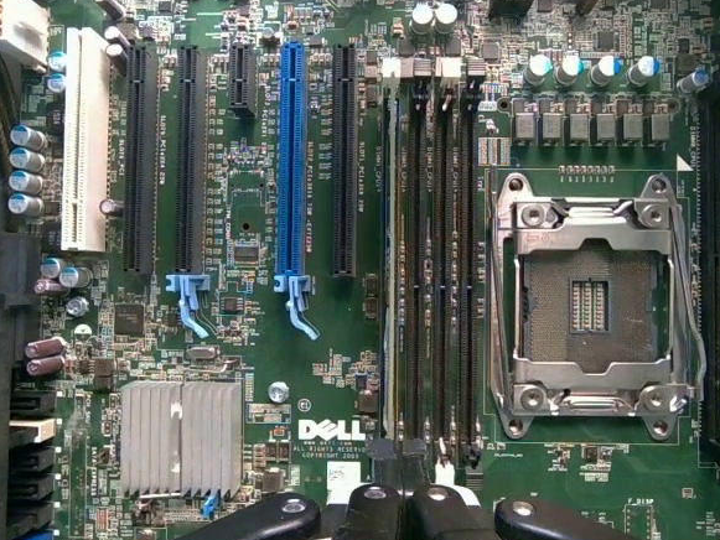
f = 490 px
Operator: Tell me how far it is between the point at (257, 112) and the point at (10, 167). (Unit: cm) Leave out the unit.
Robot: 10.3
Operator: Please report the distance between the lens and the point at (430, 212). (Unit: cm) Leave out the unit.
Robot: 19.2
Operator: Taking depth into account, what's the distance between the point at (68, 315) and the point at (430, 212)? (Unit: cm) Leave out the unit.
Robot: 15.2
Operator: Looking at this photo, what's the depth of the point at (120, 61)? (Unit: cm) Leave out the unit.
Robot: 19.4
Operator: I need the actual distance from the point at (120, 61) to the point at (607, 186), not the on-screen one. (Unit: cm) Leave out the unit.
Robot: 19.9
